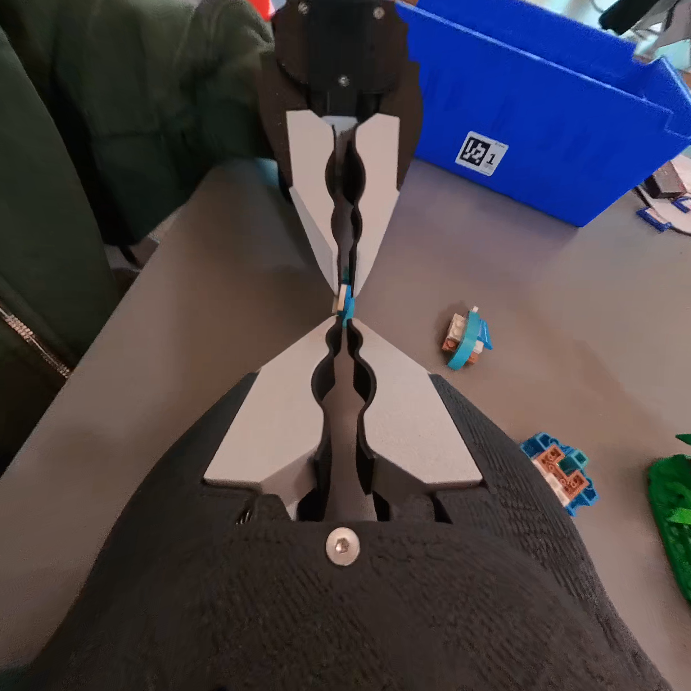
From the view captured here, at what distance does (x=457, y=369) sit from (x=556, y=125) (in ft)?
0.77

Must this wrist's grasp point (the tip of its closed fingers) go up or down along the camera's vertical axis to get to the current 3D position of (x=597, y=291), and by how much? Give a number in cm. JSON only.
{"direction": "up", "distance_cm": 3.5}

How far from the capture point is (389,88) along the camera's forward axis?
0.16m

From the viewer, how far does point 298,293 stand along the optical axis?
0.20 m

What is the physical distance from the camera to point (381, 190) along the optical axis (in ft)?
0.54

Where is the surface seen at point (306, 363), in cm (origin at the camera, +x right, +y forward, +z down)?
(-1.4, 10.1, 0.6)

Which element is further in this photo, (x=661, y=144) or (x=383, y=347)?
(x=661, y=144)

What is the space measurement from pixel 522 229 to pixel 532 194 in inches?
1.73

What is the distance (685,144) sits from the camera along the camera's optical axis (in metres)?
0.23

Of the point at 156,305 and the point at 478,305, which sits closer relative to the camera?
the point at 156,305

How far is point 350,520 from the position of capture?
14.1 centimetres

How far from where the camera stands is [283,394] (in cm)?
8.8

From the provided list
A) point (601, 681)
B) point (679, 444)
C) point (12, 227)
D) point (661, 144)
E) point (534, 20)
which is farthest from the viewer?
point (534, 20)

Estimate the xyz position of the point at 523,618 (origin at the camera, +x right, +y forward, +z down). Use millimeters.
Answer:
(26, 42, 40)

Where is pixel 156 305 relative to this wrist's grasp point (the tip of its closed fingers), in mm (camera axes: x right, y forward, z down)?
(-115, 24, -11)

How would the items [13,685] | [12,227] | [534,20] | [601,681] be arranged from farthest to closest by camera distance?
[534,20]
[12,227]
[13,685]
[601,681]

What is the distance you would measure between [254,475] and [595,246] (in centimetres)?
38.7

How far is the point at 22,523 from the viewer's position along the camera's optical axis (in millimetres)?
119

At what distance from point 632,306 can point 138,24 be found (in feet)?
1.47

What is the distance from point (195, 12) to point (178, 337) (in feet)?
0.72

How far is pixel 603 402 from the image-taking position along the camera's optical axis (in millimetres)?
204

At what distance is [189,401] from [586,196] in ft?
1.26

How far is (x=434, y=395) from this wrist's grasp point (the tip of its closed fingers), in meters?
0.08

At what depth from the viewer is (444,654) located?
0.129 feet

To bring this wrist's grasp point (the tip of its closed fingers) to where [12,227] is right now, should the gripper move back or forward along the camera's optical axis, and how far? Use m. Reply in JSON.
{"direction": "forward", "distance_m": 0.020}

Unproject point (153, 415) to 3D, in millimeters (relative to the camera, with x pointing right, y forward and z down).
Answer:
(-98, 147, 35)

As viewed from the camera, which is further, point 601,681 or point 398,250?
point 398,250
